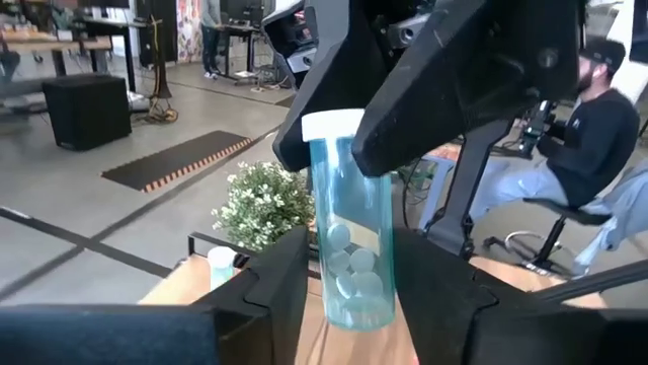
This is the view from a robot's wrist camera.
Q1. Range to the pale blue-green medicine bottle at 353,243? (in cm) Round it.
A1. 10

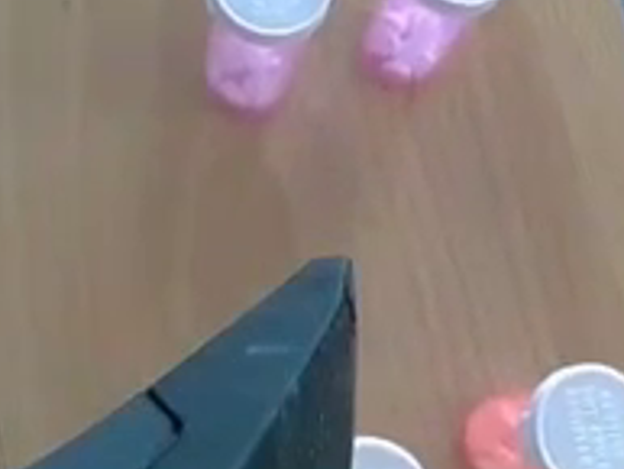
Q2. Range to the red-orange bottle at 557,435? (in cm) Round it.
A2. 21

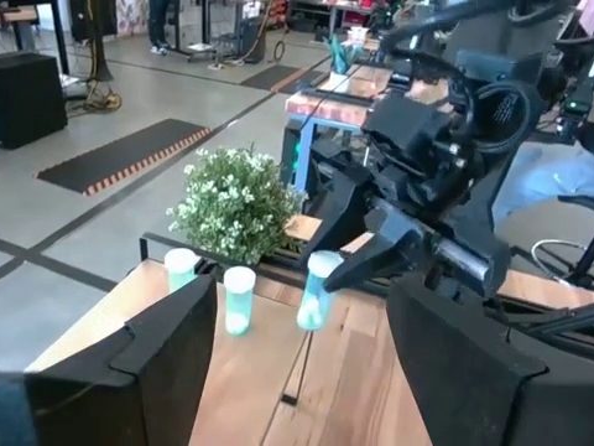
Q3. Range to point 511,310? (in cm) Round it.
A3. 64

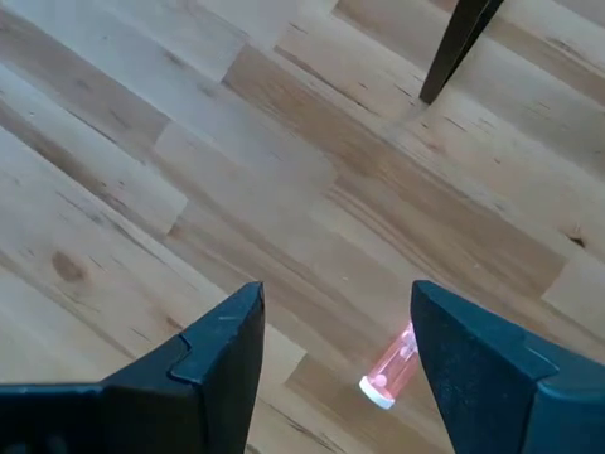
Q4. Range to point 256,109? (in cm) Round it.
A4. 32

